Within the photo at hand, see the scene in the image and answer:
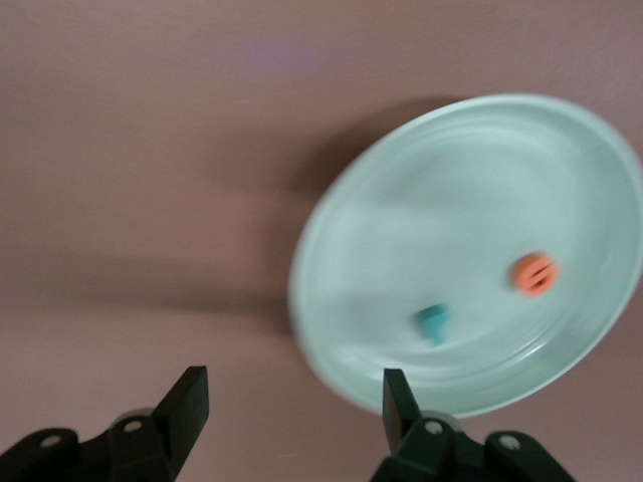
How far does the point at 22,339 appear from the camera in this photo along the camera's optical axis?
229mm

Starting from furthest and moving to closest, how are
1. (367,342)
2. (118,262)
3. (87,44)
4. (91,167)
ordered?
(367,342) > (118,262) > (91,167) > (87,44)

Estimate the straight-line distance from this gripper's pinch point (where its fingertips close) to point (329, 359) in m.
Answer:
0.070

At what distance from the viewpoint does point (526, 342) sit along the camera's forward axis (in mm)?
253

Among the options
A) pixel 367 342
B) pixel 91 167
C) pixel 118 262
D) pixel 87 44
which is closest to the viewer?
pixel 87 44

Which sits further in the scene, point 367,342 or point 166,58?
point 367,342

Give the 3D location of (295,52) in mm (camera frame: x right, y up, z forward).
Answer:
(-13, 89, 181)

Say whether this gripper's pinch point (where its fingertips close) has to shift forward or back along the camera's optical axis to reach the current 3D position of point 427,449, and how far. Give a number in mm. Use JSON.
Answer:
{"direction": "back", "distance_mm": 63}

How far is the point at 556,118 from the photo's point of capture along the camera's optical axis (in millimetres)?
184

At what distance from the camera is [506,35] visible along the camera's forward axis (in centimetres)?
18.7

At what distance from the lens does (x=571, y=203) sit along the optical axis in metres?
0.216

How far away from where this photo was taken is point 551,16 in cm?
18.6

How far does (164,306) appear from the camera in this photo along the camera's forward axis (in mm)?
228

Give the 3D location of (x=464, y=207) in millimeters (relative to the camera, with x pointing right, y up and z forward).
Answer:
(77, 19, 214)

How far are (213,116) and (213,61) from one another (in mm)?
25

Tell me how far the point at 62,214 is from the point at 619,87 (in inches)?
11.78

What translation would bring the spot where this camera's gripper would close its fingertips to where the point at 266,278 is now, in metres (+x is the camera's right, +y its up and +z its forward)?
(-0.023, 0.039, 0.063)

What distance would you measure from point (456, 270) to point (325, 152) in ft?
0.346

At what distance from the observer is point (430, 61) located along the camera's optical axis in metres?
0.188

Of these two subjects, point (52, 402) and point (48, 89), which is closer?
point (48, 89)

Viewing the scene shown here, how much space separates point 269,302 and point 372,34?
0.504ft

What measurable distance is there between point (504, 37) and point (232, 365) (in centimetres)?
23.9

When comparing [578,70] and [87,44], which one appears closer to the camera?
[87,44]

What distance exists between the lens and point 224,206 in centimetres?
20.7

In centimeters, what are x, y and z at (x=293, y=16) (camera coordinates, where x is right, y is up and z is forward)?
(-1.4, 10.3, 17.5)

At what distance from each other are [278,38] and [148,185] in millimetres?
97

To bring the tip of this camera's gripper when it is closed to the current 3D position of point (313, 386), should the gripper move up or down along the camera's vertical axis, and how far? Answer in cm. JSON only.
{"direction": "down", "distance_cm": 3.8}
